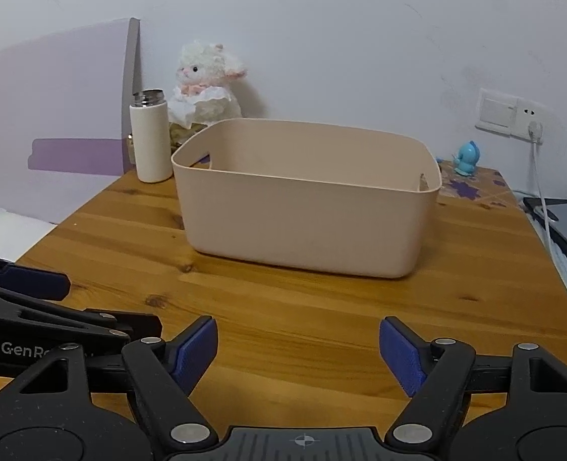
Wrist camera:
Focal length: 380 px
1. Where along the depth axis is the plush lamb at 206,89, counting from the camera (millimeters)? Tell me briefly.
From where the picture was taken, the plush lamb at 206,89 is about 697 millimeters away.
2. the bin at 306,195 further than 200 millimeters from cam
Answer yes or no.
Yes
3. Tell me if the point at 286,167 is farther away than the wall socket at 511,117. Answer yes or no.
No
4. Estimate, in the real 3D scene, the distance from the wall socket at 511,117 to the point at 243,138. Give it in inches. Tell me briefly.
From the wall socket at 511,117 to the point at 243,138 it is 22.5 inches.
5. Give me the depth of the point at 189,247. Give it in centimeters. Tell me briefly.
Measured from the camera, the point at 189,247 is 46.2 centimeters away.
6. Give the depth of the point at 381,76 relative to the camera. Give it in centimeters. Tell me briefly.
The point at 381,76 appears at a camera distance of 71.4 centimeters.
